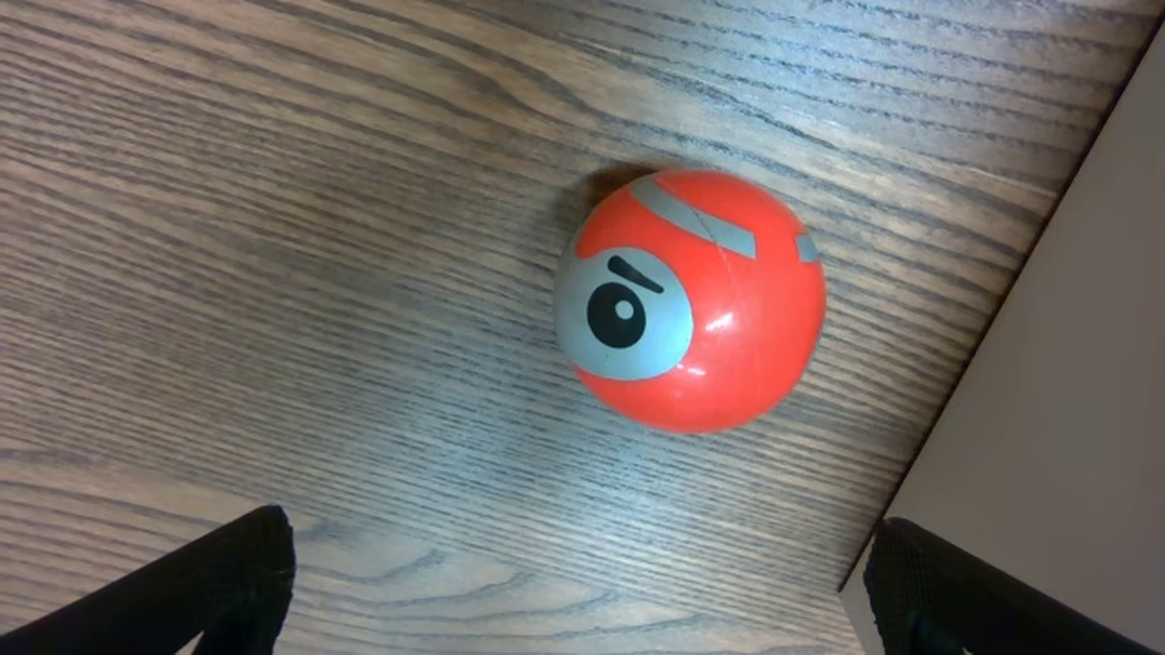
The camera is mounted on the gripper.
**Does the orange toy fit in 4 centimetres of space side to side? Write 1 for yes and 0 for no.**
0

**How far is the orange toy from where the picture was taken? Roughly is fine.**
11 centimetres

